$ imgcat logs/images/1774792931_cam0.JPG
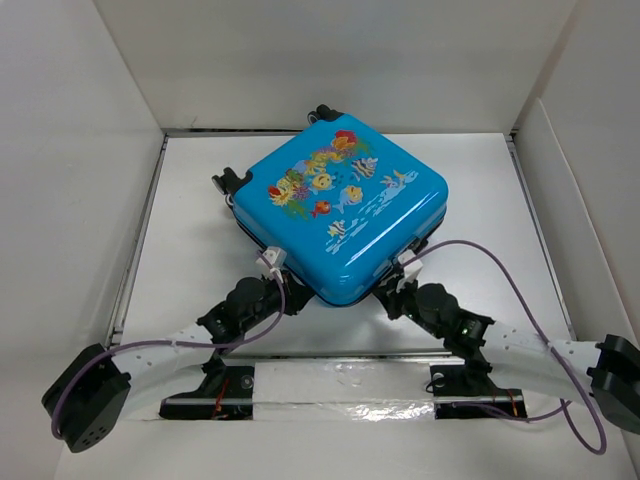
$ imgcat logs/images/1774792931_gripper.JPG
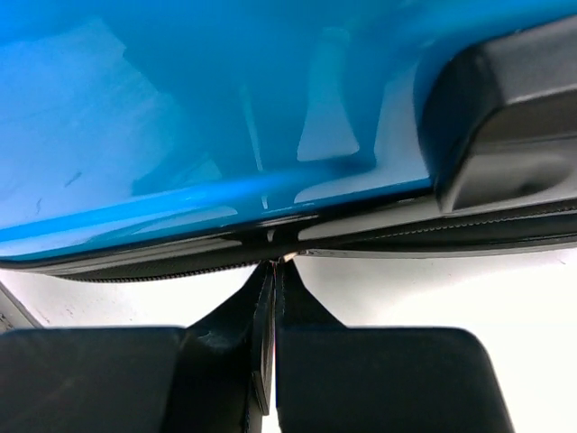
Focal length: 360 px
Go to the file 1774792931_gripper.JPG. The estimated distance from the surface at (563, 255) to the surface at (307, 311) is 17.9 centimeters.
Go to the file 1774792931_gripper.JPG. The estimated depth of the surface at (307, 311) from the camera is 8.8 centimeters.
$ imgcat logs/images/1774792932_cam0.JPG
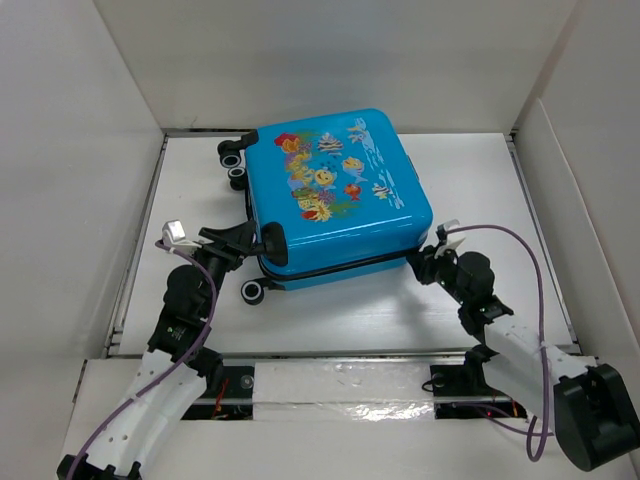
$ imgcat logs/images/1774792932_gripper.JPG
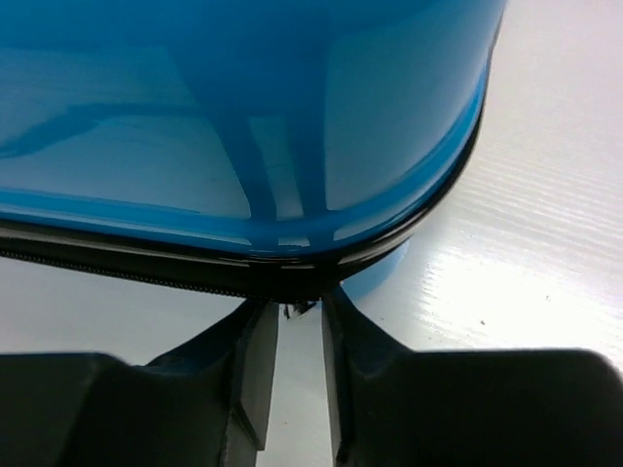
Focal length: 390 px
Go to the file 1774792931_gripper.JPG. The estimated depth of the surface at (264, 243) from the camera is 11.7 centimeters.
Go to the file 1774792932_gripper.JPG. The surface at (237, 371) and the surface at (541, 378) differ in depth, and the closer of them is the surface at (541, 378).
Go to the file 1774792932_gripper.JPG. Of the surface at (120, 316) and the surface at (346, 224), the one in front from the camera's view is the surface at (346, 224).
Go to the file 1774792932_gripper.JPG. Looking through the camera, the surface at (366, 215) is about 9.5 centimeters away.
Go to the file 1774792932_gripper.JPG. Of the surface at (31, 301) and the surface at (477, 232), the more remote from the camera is the surface at (31, 301).
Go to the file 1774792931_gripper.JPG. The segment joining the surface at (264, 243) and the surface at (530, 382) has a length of 16.2 centimeters.
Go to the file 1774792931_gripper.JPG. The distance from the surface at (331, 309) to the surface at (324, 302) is 0.6 centimeters.
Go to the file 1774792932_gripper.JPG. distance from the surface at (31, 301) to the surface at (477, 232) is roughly 30.9 centimeters
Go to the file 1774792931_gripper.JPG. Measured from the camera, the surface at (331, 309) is 20.7 centimeters away.
